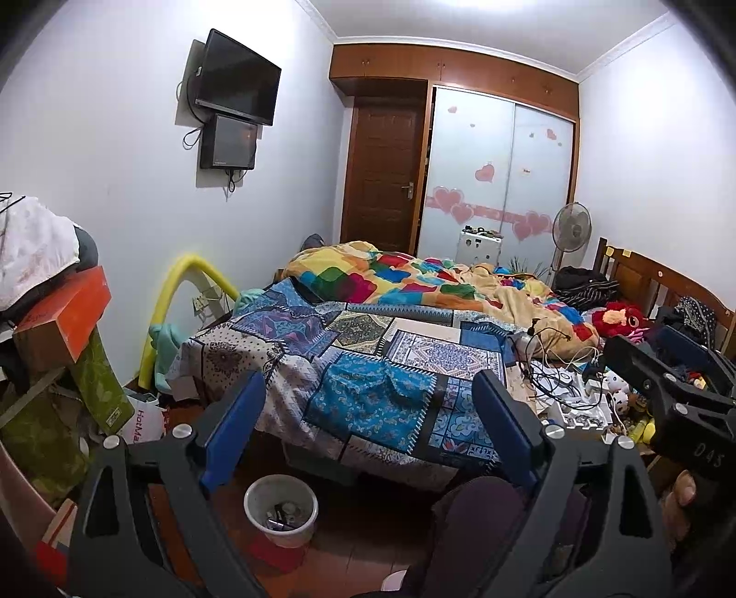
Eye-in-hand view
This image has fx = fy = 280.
1. Between point x=286, y=361 and point x=131, y=221, which is at greater depth?
1) point x=131, y=221
2) point x=286, y=361
1)
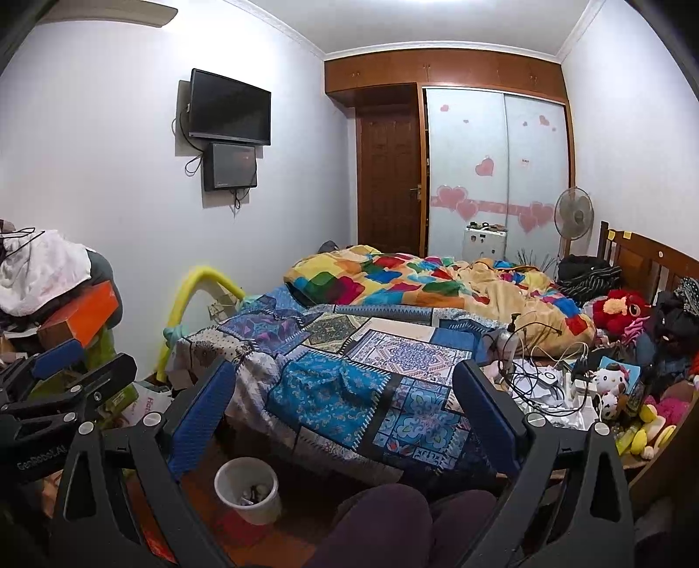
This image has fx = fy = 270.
2. Between point x=345, y=94 and point x=373, y=277, which is at greater depth?
1) point x=345, y=94
2) point x=373, y=277
1)
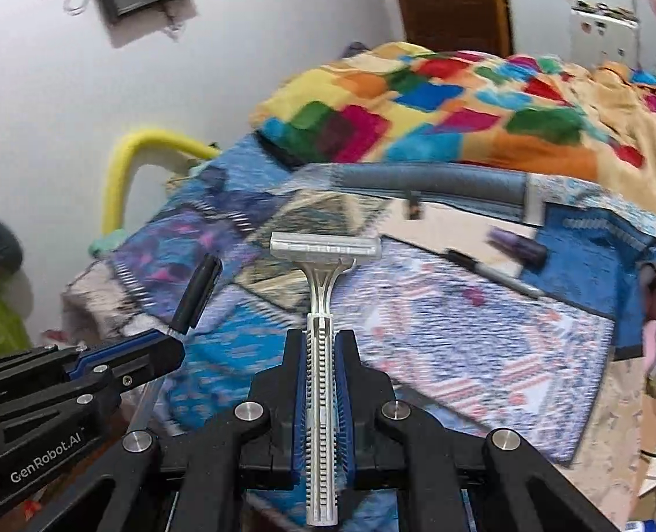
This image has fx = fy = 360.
3. Between point x=359, y=17 and point x=329, y=188, which is at greater depth?
1) point x=359, y=17
2) point x=329, y=188
1)
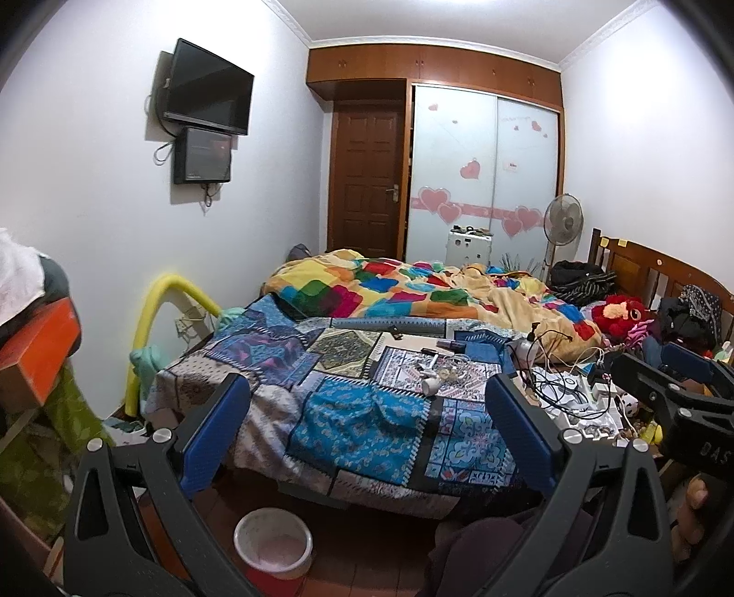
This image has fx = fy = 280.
4. Between point x=339, y=451 and point x=325, y=111, which is at greater depth?
1) point x=339, y=451
2) point x=325, y=111
2)
